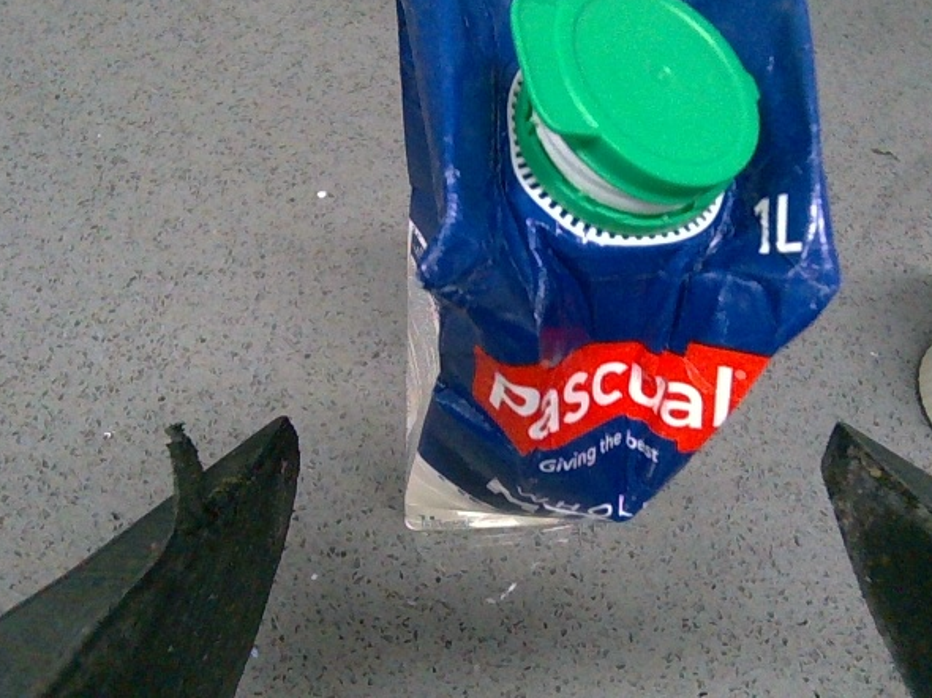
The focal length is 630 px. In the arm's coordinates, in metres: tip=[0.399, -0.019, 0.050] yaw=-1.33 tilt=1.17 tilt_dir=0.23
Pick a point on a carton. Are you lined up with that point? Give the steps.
Carton: at (626, 289)
Spot straight below the gripper: (562, 443)
Gap right in the image: about 0.006 m
Gap up in the image: about 0.010 m
Image right, in the arm's axes = (cos(yaw), sin(yaw)) = (cos(-1.33), sin(-1.33)) = (0.238, -0.971)
Image up, in the arm's axes = (-sin(yaw), cos(yaw)) = (0.971, 0.238)
Move = gap right * image right + gap up * image up = 0.006 * (0.238, -0.971) + 0.010 * (0.971, 0.238) = (0.011, -0.003) m
New position = tip + move = (0.399, -0.019) + (0.011, -0.003) = (0.410, -0.022) m
Distance to move = sqrt(0.011^2 + (-0.003)^2) = 0.011 m
Lined up (within 0.02 m)? 0.011 < 0.02, so yes
